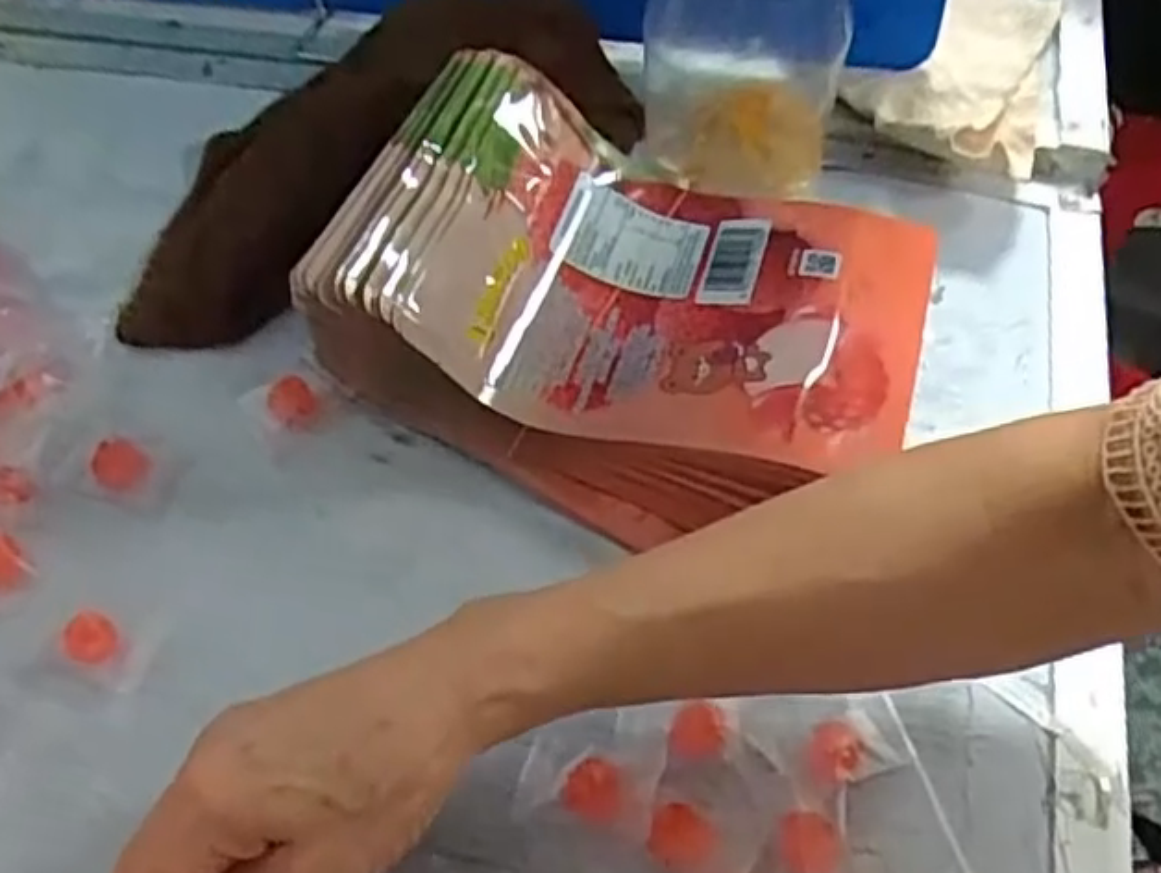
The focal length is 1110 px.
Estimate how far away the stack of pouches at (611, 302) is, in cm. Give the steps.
Edges: (334, 216), (901, 449)
Real size ~ 26.7 cm
Size in the image = sqrt((901 - 334)**2 + (449 - 216)**2) = 613 px
Depth = focal length * real size / size in the image = 1110 * 26.7 / 613 = 48.3 cm
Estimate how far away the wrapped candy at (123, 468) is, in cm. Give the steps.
Edges: (70, 455), (174, 491)
Real size ~ 4.8 cm
Size in the image = sqrt((174 - 70)**2 + (491 - 455)**2) = 110 px
Depth = focal length * real size / size in the image = 1110 * 4.8 / 110 = 48.4 cm
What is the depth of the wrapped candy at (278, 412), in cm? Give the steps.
Edges: (257, 434), (324, 389)
Real size ~ 3.6 cm
Size in the image = sqrt((324 - 257)**2 + (434 - 389)**2) = 81 px
Depth = focal length * real size / size in the image = 1110 * 3.6 / 81 = 49.3 cm
